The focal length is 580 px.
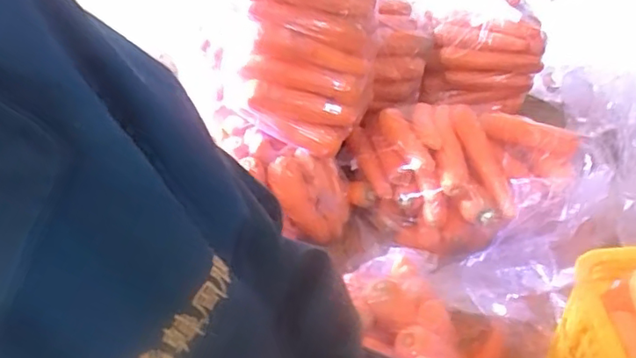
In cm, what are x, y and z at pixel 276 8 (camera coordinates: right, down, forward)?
(-6.9, -28.1, 96.1)

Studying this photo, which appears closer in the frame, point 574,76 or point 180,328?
point 180,328

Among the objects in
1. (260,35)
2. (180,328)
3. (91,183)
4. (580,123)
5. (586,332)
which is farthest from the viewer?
(580,123)

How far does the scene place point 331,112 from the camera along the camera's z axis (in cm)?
99.3

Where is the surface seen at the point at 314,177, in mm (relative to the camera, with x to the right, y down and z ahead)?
(-7, -2, 1077)

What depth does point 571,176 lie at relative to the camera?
1004 mm

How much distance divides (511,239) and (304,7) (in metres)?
0.531

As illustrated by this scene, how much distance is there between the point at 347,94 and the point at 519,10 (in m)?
0.450

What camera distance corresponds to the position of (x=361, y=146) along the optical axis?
113.0cm

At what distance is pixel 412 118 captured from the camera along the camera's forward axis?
1.087m

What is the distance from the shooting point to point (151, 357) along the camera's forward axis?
19.4 cm

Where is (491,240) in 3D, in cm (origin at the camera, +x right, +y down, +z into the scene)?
(30.2, 10.8, 101.8)

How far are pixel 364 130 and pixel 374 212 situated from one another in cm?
16.7

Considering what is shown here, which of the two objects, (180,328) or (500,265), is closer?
(180,328)

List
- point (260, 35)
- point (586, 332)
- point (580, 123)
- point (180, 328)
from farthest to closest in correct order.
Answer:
point (580, 123)
point (260, 35)
point (586, 332)
point (180, 328)

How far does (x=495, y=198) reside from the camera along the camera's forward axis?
991 millimetres

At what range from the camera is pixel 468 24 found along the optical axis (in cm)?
119.0

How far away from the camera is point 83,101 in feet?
0.616

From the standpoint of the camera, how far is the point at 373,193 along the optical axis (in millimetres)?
1091

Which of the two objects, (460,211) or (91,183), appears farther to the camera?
(460,211)

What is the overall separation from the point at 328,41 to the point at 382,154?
0.753 feet

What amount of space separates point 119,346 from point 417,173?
0.872 meters

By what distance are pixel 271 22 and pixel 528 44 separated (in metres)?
0.548
